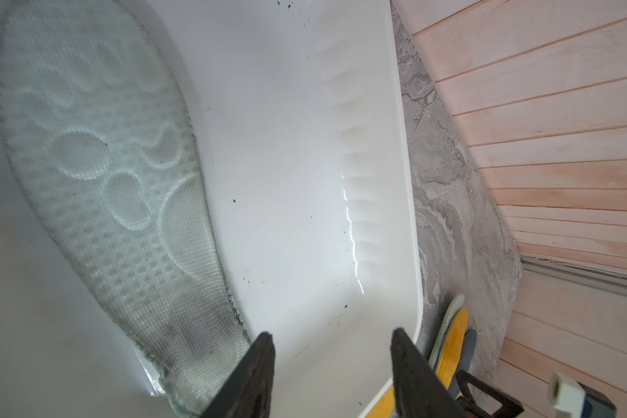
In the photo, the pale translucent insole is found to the left of the gripper.
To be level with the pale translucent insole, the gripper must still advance 77 mm.
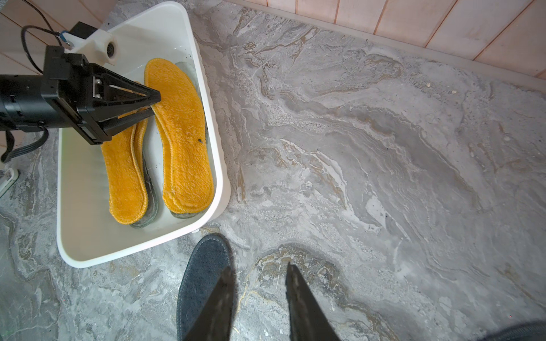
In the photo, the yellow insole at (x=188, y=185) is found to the left of the gripper.
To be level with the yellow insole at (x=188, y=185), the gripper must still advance 172 mm.
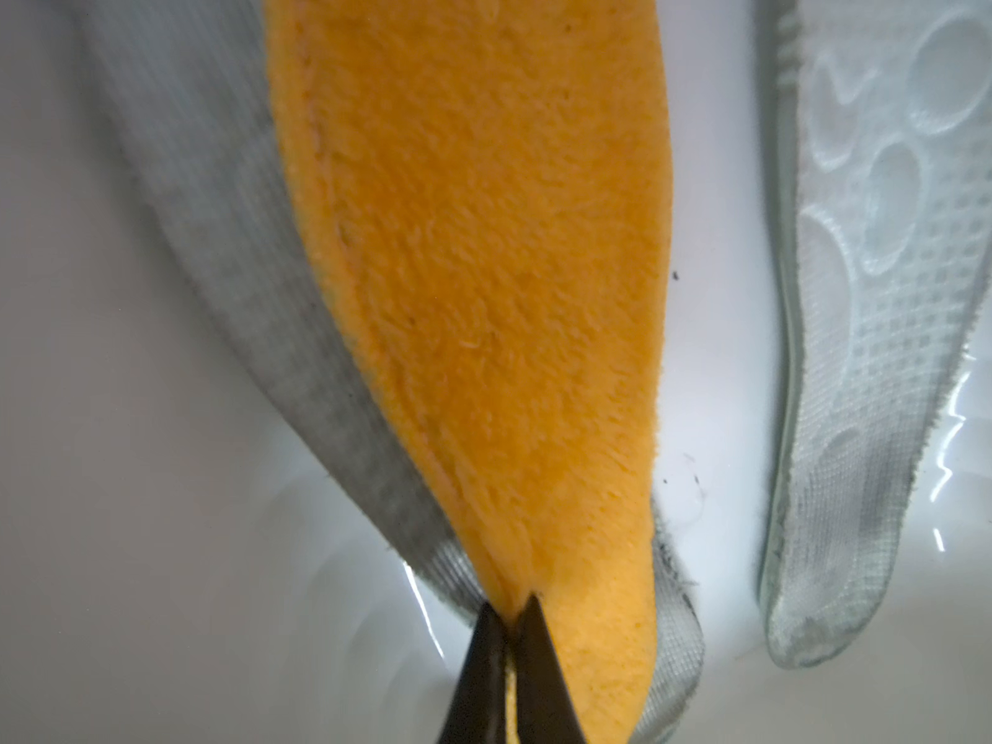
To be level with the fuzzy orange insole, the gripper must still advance 19 mm.
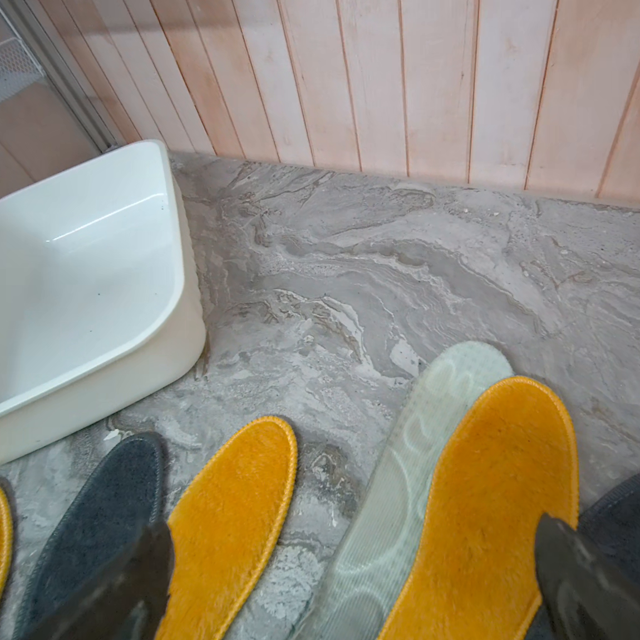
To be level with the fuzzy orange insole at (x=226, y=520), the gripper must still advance 107 mm.
